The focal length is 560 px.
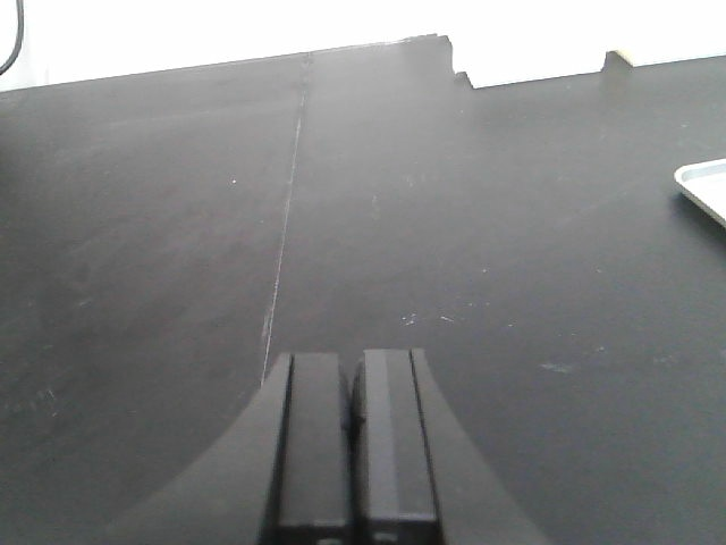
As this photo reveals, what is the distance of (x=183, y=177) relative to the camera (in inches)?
20.06

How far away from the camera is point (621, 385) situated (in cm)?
26.8

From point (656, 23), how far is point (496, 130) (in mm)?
196

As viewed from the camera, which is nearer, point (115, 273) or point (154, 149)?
point (115, 273)

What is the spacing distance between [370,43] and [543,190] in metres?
0.436

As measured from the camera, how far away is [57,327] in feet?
1.177

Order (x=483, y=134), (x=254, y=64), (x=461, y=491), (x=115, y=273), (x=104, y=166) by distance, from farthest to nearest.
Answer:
(x=254, y=64)
(x=104, y=166)
(x=483, y=134)
(x=115, y=273)
(x=461, y=491)

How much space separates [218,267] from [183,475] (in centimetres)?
32.0

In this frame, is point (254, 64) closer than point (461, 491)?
No

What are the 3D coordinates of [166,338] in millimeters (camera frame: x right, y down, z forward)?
(-111, 55, 337)

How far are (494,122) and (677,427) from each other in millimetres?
332

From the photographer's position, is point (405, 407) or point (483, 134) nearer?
point (405, 407)

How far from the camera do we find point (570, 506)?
225 millimetres

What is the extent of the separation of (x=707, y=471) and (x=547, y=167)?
10.23 inches

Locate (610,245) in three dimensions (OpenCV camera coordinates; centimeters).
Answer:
(16.2, -0.1, 35.1)

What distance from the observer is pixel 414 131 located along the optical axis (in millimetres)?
522

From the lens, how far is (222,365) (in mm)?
313

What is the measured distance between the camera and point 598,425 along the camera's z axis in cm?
25.2

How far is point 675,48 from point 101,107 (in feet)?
2.111

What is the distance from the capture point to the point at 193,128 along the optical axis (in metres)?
0.602

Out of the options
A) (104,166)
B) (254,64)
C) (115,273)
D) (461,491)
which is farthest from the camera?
(254,64)

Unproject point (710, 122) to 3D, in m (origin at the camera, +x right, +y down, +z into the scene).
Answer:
(0.294, -0.103, 0.461)

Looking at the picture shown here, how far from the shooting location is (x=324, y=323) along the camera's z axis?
330mm
